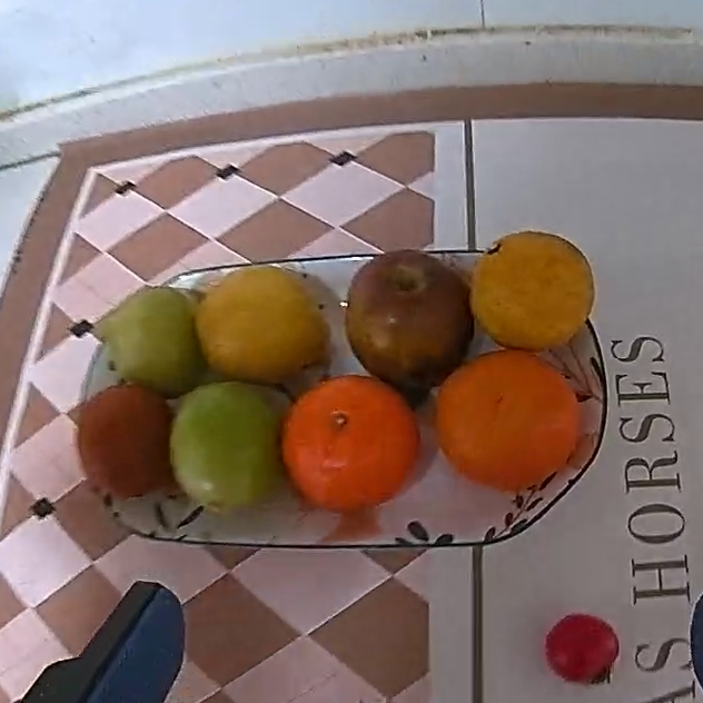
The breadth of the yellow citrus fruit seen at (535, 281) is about 0.056 m.
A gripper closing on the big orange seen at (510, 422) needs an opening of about 0.064 m.
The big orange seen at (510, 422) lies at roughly 0.293 m from the camera.
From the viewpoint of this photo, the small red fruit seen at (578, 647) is 0.283 m away.
